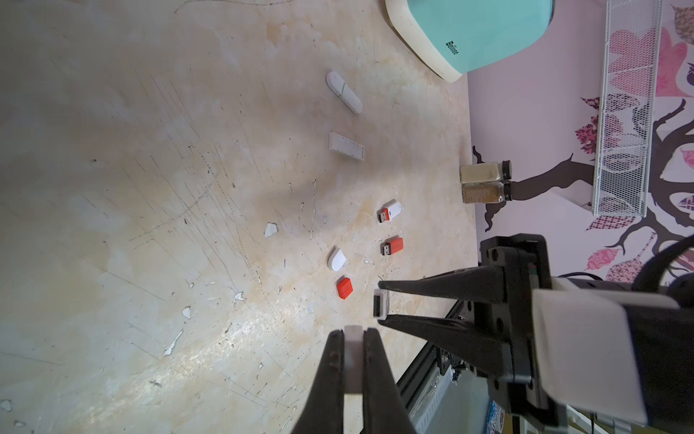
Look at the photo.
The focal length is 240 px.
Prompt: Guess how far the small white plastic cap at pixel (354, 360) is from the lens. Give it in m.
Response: 0.078

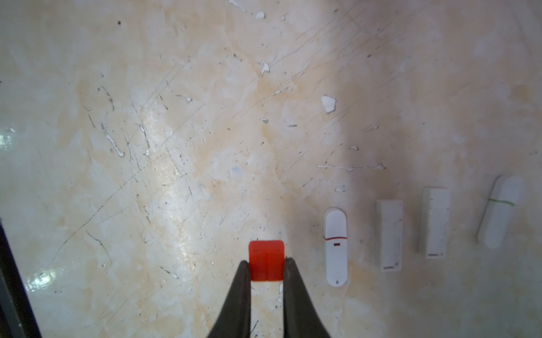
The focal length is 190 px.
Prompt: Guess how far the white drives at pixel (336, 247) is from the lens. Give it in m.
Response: 0.153

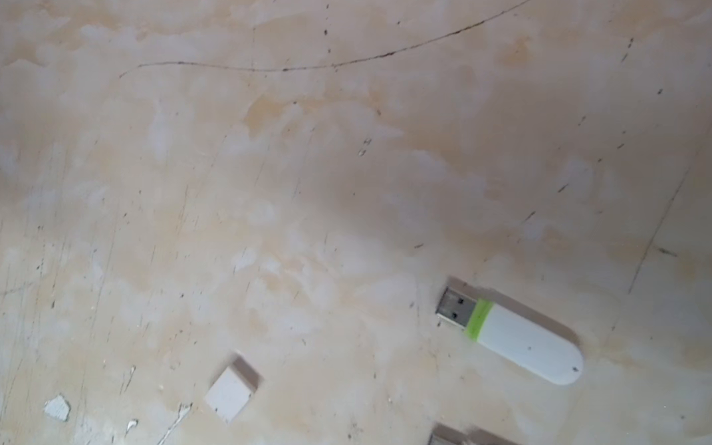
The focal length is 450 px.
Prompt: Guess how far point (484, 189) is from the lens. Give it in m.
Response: 0.209

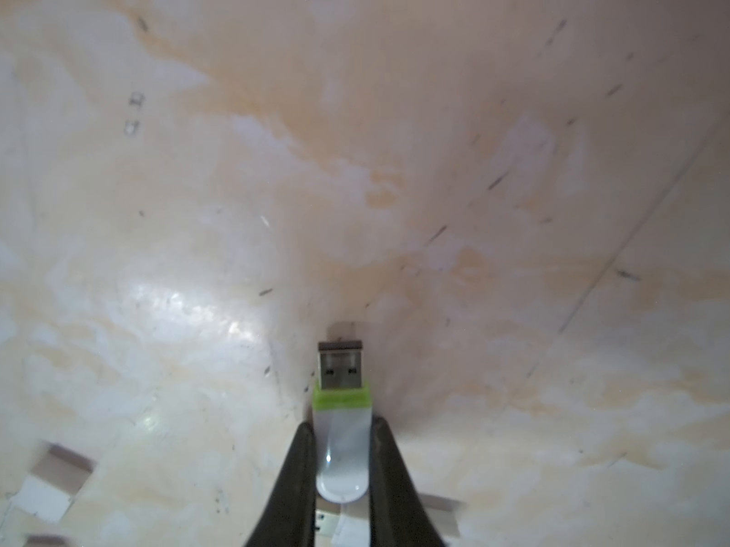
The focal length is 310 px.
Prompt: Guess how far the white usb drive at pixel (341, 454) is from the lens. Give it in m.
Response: 0.092

